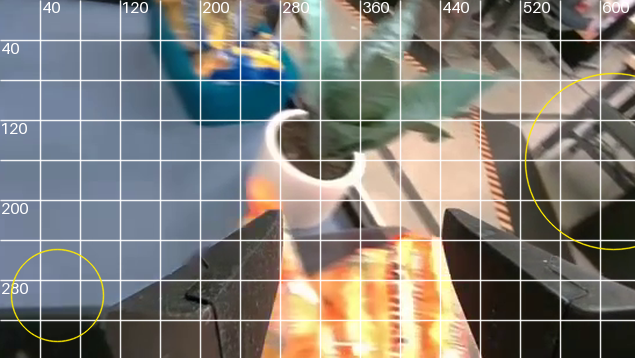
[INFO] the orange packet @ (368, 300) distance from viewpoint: 22.2 centimetres
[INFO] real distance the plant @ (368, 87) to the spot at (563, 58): 502.7 centimetres
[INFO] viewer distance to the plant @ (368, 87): 25.2 centimetres
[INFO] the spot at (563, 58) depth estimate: 418.1 centimetres
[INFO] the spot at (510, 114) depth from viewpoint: 283.3 centimetres
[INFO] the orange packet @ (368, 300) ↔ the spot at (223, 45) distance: 31.5 centimetres
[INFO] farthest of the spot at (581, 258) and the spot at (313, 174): the spot at (581, 258)
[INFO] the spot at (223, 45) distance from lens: 41.1 centimetres
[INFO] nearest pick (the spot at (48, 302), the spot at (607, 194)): the spot at (48, 302)
